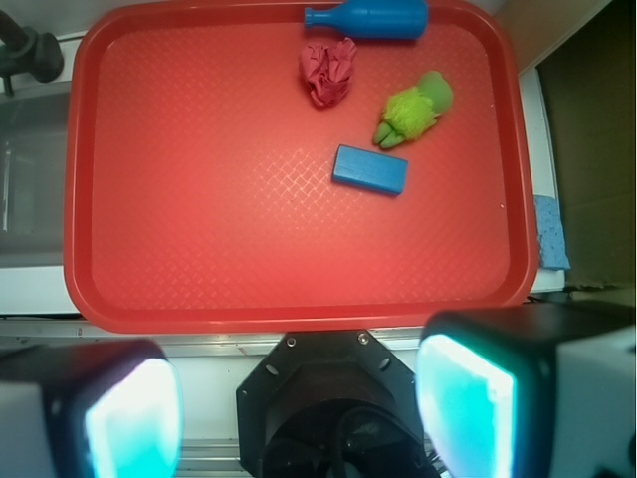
### Judging by the image, how wide do you think the blue block is?
Options: 0.6 inches | 1.2 inches | 0.8 inches | 0.4 inches
1.2 inches

### Along whichever side is longest, how long is the blue block?
Options: 3.4 inches | 2.4 inches | 1.7 inches | 4.8 inches
2.4 inches

### What depth does the camera see the blue bottle-shaped toy at?
Options: 21.8 inches | 11.0 inches | 30.7 inches | 15.4 inches
11.0 inches

### What's the z-distance of the red tray from the camera?
Options: 11.2 inches | 6.1 inches | 3.4 inches | 20.6 inches
11.2 inches

### Distance, the green animal at (413, 109) to the red tray at (199, 260)?
Options: 8.7 inches | 5.8 inches
8.7 inches

